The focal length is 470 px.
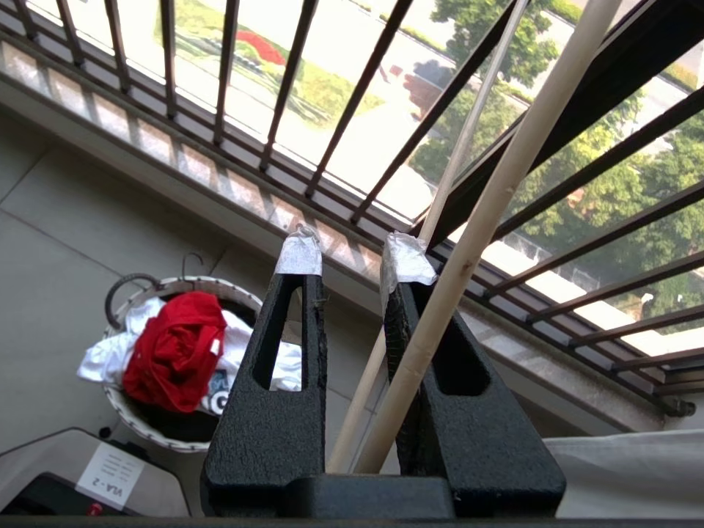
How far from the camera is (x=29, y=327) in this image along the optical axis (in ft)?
3.758

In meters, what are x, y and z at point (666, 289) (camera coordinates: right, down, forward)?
(0.614, 0.050, 0.983)

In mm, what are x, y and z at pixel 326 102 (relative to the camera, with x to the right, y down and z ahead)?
(-50, -311, 914)

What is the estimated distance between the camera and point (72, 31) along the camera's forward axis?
3.303 feet

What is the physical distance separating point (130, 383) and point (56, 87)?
0.741 metres

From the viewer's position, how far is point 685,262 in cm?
87.0

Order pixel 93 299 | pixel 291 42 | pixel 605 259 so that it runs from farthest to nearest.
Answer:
pixel 93 299 → pixel 605 259 → pixel 291 42

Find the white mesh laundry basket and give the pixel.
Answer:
(133,417)

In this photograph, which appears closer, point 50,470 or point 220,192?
point 50,470

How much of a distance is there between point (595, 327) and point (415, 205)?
1.720ft

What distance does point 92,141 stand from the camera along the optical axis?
1.173 m

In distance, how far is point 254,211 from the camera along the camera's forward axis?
1.108m

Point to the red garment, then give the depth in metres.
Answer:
(173,347), 0.825 metres

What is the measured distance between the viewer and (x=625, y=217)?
85.6 cm

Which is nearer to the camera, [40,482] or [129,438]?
[40,482]

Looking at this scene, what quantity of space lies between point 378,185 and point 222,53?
1.315 feet

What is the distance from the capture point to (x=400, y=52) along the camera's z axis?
751 mm

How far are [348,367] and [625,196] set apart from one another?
2.616 feet

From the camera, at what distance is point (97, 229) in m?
1.262
